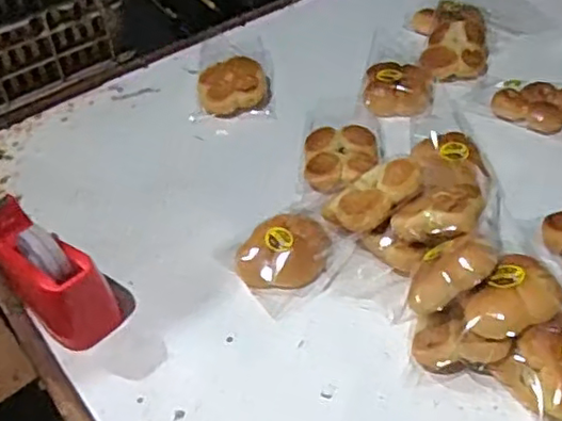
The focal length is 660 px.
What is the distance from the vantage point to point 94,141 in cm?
102.4

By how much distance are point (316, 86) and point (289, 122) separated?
97 mm

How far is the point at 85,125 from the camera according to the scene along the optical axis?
1.051 m

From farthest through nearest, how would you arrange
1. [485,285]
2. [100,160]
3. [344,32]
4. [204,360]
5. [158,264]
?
[344,32], [100,160], [158,264], [204,360], [485,285]

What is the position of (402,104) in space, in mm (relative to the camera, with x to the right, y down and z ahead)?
(188, -164, 1008)

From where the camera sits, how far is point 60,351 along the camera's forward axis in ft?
2.549

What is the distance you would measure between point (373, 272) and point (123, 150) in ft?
1.436

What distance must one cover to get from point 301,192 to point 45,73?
500 mm

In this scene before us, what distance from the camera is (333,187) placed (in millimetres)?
887

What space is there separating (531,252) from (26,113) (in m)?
0.801

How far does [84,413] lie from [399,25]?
0.812m

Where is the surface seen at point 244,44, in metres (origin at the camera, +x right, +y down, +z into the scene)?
(-0.062, -0.286, 1.138)

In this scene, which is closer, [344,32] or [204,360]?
[204,360]

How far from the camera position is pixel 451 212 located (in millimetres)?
740

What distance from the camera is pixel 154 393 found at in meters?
0.743

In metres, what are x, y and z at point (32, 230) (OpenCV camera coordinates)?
(-0.281, 0.023, 0.778)

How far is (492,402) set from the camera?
0.691m

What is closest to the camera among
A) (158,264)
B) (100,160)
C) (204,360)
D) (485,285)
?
(485,285)

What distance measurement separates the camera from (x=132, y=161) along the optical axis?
3.242 ft

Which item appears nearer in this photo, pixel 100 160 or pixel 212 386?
pixel 212 386

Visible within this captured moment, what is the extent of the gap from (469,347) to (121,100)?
69.0 cm

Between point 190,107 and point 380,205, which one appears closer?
point 380,205

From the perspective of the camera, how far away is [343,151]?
0.930m
